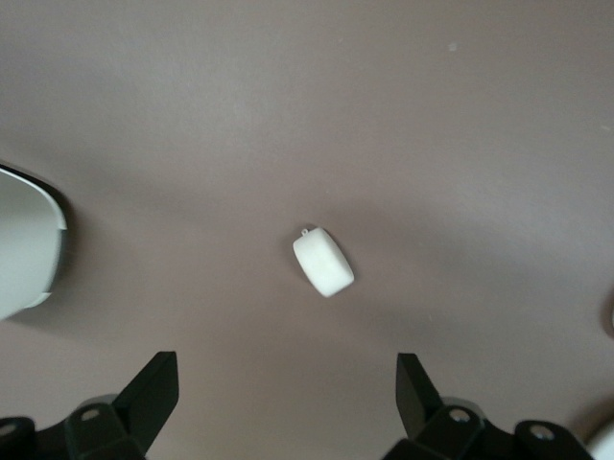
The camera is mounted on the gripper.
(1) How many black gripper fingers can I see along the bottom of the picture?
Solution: There are two black gripper fingers.
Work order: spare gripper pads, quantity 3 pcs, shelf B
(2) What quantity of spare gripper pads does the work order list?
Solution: The work order lists 3 pcs of spare gripper pads.
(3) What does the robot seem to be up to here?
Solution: It seems to be positioning its open gripper to pick something up.
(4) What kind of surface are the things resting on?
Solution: They are on a plain, smooth, greyish-brown surface.
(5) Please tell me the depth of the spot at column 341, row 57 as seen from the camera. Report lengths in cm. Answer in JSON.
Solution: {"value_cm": 34.2}
